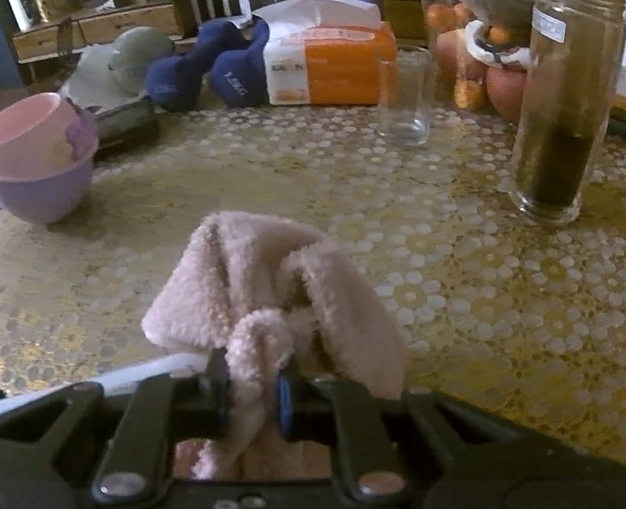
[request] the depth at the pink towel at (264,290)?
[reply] 14.7 centimeters
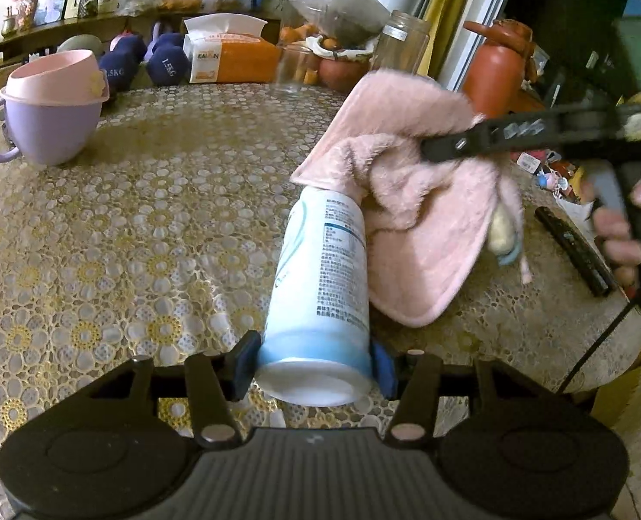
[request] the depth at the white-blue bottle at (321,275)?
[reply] 14.0 centimeters
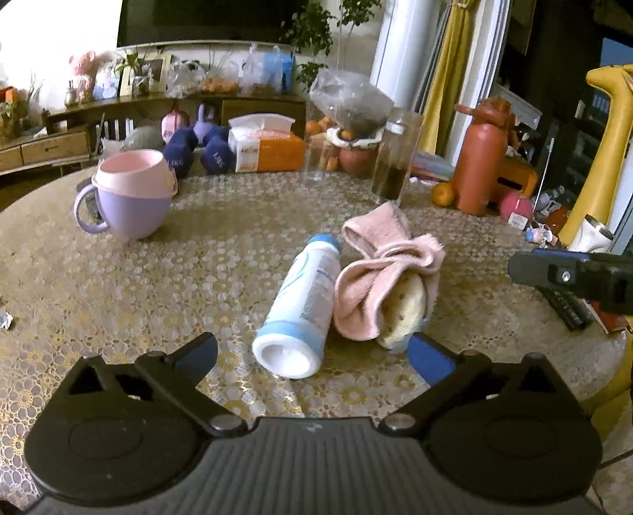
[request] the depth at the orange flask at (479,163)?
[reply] 53.3 centimeters
